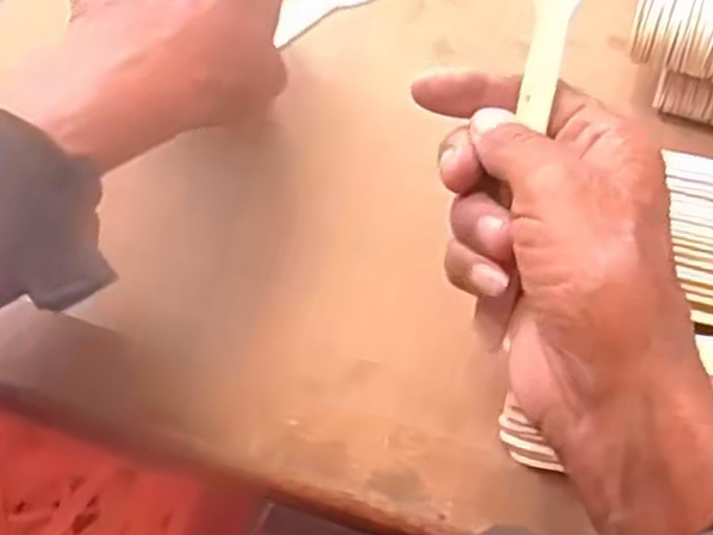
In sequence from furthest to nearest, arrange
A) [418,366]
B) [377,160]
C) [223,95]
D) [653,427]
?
[377,160] > [418,366] > [223,95] > [653,427]

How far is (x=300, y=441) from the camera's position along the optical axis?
345 mm

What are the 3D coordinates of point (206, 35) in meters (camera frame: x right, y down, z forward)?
(-0.049, -0.076, 0.327)

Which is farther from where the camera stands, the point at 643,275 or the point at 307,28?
the point at 307,28

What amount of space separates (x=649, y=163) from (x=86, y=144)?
6.45 inches

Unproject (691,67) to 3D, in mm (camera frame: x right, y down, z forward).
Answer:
(142, -85, 402)

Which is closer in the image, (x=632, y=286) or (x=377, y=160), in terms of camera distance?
(x=632, y=286)

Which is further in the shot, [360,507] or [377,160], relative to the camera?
[377,160]

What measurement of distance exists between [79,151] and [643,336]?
16.5cm

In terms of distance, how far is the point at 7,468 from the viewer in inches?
29.17

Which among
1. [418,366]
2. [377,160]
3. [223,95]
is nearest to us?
[223,95]

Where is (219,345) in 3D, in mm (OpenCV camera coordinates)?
(-51, 29, 377)

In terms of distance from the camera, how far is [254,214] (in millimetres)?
403

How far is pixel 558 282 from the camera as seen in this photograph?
252 mm

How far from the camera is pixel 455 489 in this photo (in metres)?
0.338

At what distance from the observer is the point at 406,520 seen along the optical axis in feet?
1.098

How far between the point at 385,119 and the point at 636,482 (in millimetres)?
224

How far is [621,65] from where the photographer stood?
0.437 metres

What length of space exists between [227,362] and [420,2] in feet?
0.641

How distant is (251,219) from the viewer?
1.321ft

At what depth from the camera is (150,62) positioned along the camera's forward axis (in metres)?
0.309

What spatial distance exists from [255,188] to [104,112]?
4.65 inches

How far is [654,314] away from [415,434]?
130mm
